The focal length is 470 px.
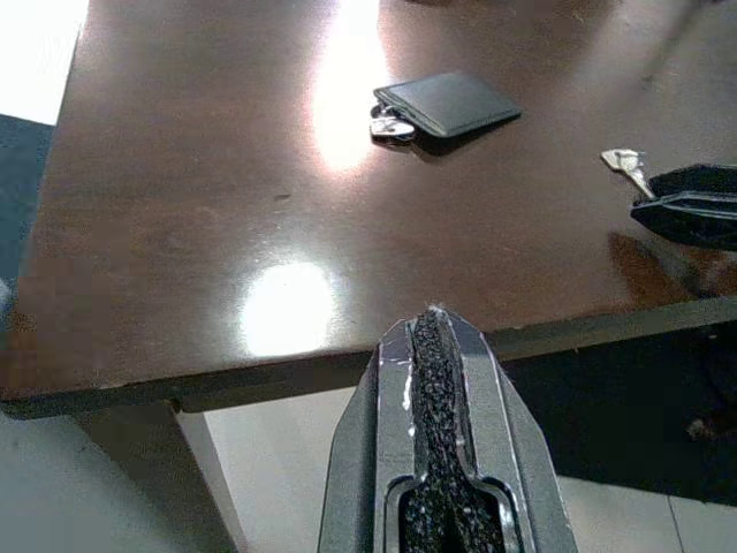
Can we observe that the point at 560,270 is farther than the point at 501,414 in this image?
Yes

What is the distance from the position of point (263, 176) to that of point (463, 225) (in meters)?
0.121

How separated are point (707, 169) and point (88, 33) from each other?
424 millimetres

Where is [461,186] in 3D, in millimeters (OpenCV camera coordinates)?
(56, -56, 297)

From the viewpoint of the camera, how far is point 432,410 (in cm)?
7.6

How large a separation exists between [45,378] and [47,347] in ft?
0.046

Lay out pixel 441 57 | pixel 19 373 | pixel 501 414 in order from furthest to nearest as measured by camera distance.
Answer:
pixel 441 57 > pixel 19 373 > pixel 501 414

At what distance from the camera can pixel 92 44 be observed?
0.324m

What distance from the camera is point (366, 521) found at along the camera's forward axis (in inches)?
2.41

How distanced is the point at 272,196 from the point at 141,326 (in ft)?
0.336

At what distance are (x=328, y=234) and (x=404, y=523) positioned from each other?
20.2 centimetres

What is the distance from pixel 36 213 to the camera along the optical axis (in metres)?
0.228

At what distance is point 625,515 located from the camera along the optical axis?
0.905m

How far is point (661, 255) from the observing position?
28.6 cm

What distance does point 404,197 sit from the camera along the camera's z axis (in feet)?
0.926

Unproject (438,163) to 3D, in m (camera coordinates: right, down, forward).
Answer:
(0.043, -0.073, 0.307)

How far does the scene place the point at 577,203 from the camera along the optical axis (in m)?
0.303

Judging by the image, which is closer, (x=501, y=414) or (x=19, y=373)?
(x=501, y=414)

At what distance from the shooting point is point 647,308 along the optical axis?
0.845 feet

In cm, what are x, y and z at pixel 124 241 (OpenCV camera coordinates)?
(-12.1, -1.6, 22.7)

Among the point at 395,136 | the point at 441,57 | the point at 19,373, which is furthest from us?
the point at 441,57

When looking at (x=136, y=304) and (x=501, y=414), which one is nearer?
(x=501, y=414)

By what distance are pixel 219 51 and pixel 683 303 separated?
1.168 ft
